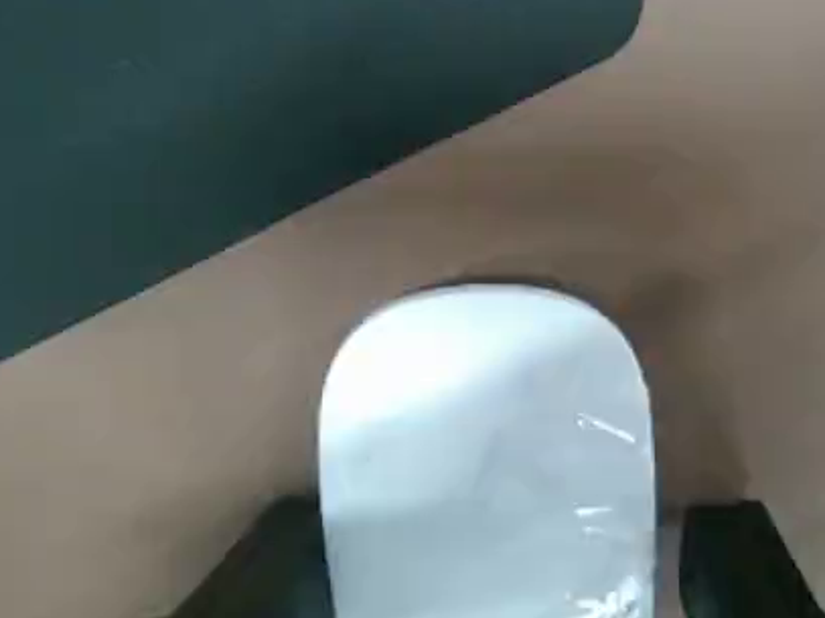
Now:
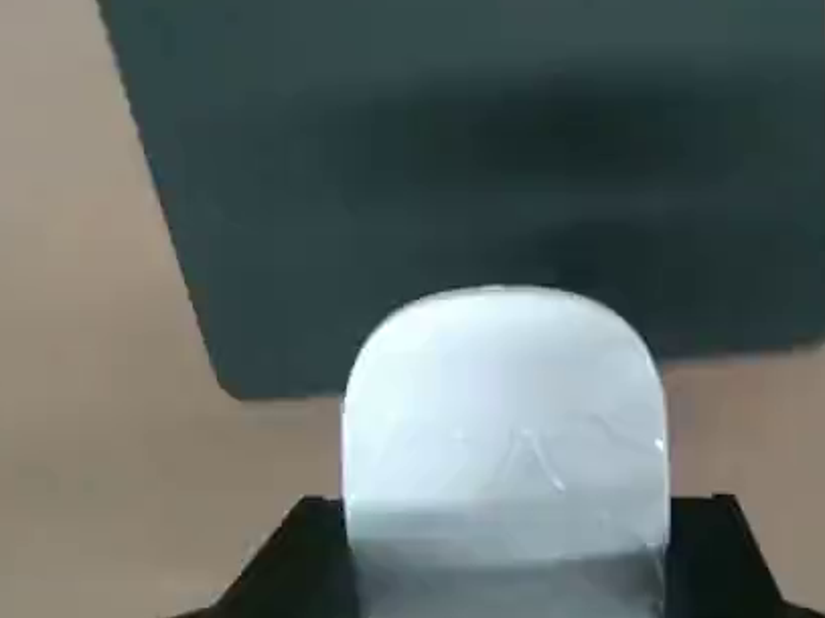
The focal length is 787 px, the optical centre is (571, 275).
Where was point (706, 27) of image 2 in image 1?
out of view
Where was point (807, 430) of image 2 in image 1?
[675, 215]
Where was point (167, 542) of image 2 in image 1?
out of view
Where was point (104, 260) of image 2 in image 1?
out of view
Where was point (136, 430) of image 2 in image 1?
out of view
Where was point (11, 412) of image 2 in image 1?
out of view
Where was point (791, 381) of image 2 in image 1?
[609, 132]
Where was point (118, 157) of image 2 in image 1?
out of view
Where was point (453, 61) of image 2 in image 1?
out of view
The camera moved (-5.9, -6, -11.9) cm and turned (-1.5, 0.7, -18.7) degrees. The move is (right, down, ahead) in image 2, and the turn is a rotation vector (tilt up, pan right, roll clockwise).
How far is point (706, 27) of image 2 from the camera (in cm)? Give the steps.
Same point in image 1: out of view, so can't triangulate
Estimated depth ~ 22.1 cm
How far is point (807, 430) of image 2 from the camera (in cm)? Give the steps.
Same point in image 1: (675, 215)
Lens distortion: small
Without the rotation = (675, 215) rotated by (1.5, -0.7, 18.7) degrees = (683, 230)
Disparity in y = 230 - 430 = -200 px
Pixels from centre = 230 - 275 = -45 px
Depth = (focal length * move down - pixels from centre * move ahead) / disparity = (787 * (-6) - (-45) * (-11.9)) / (-200) = (-4722 - 535.5) / (-200) = -5257.5 / (-200) = 26.3 cm
